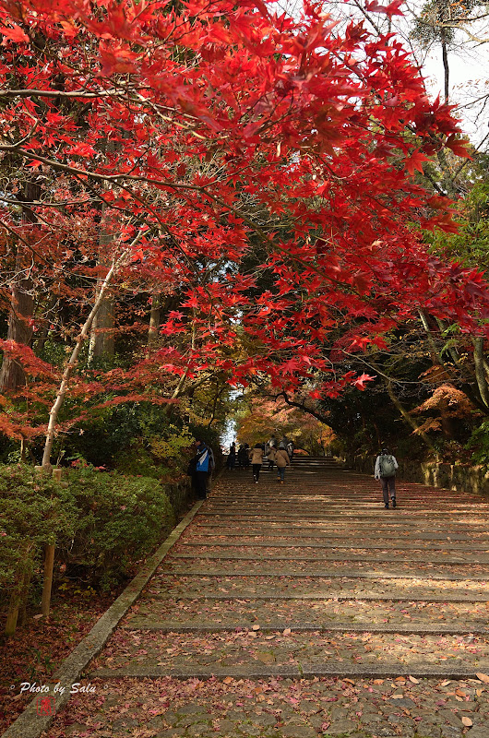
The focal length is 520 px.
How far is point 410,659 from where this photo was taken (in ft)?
13.2

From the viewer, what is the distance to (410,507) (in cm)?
1207

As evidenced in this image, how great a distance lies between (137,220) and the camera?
9234mm

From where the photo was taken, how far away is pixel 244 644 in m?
4.31

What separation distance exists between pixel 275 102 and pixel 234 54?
2.78 ft

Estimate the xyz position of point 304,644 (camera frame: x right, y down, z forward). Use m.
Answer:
(0.49, 2.28, 4.33)

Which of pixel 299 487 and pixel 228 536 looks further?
pixel 299 487

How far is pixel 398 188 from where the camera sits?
345cm

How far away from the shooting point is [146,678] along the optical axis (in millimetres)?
3693

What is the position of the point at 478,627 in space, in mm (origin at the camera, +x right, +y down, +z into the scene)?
(2099, 2323, 4691)

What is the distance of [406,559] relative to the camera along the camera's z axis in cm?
718

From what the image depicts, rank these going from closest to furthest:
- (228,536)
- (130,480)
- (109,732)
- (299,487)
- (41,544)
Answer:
(109,732)
(41,544)
(130,480)
(228,536)
(299,487)

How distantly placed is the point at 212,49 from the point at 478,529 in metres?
9.25

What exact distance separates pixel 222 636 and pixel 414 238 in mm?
5904

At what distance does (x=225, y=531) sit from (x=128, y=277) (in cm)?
453

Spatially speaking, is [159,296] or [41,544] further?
[159,296]

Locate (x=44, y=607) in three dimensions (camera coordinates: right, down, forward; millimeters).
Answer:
(-1808, 2159, 4730)

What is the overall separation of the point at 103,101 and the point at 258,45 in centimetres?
186

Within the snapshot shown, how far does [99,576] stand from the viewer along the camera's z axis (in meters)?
5.49

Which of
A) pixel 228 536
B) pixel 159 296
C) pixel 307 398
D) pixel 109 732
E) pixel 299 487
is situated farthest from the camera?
pixel 307 398

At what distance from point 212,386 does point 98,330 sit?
9.72 m

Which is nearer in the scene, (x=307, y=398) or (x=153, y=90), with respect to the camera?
(x=153, y=90)

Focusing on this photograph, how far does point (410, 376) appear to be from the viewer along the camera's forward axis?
19.3m
